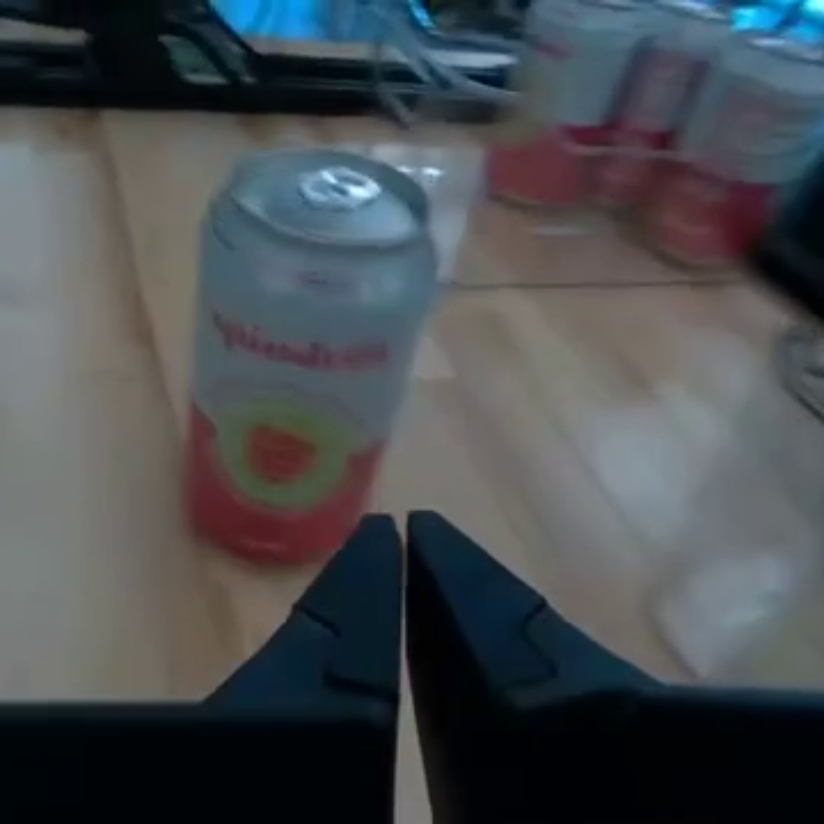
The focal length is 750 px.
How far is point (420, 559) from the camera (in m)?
0.088
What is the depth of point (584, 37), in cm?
41.1
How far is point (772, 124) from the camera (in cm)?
39.9
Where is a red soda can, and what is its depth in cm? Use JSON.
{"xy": [575, 72], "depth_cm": 42.3}
